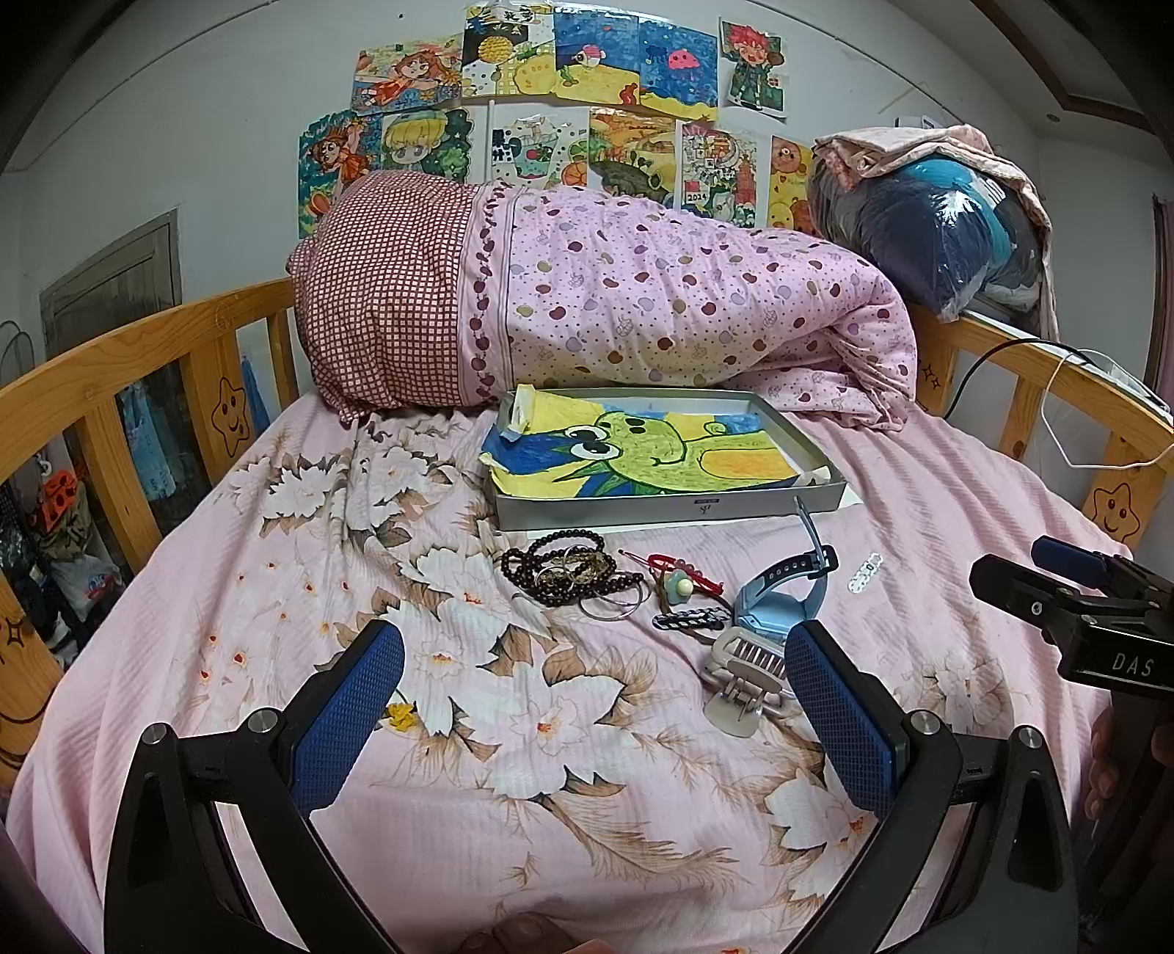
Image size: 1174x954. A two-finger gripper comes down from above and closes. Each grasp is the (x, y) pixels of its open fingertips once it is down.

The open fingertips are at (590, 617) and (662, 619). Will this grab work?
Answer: No

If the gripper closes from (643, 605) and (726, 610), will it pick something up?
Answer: No

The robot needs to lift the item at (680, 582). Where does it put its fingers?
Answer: [[648, 583], [700, 583]]

